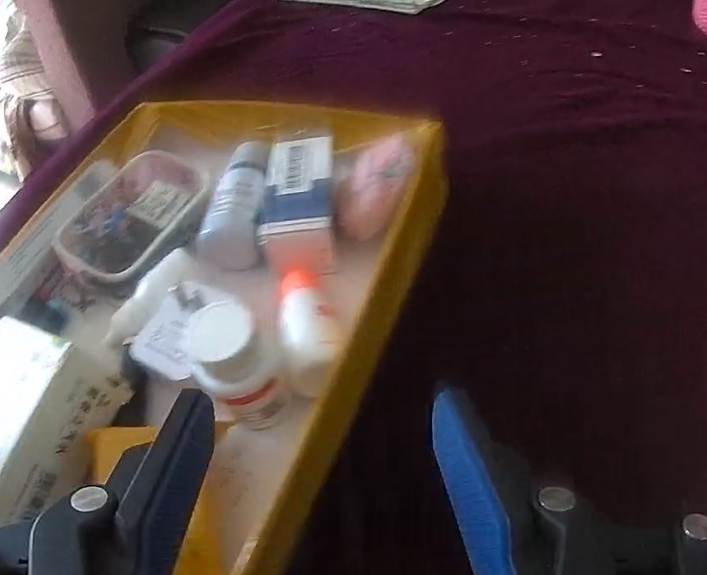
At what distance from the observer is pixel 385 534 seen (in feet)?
0.59

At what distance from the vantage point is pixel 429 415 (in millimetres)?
209

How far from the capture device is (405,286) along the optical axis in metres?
0.24

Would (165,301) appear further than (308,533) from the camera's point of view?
Yes

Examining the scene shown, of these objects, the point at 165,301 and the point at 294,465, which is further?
the point at 165,301

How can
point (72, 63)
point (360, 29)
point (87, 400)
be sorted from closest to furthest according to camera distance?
point (87, 400)
point (360, 29)
point (72, 63)

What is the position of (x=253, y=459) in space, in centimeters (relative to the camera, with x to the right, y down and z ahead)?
(-4.2, 7.3, 20.5)

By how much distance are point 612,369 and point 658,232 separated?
0.10 m

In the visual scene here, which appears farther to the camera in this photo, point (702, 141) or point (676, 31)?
point (676, 31)

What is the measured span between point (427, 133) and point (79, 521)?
241mm

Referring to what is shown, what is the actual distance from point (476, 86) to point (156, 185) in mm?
241

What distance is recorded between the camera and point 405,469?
0.20 metres

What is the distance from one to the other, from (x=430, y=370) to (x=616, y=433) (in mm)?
89

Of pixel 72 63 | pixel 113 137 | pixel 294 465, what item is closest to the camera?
pixel 294 465

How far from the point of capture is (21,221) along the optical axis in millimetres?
326

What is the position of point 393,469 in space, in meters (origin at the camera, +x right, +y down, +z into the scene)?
(0.017, 0.074, 0.196)

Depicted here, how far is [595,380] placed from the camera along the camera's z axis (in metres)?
0.20

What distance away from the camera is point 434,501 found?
18.6 cm

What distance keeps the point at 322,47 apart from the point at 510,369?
1.129ft

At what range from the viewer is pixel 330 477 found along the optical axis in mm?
197

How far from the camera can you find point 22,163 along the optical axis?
1435 mm

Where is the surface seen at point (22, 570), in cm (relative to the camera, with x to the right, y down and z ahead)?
(-5.2, 4.6, 5.9)

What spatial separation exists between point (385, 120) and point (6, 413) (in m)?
0.24
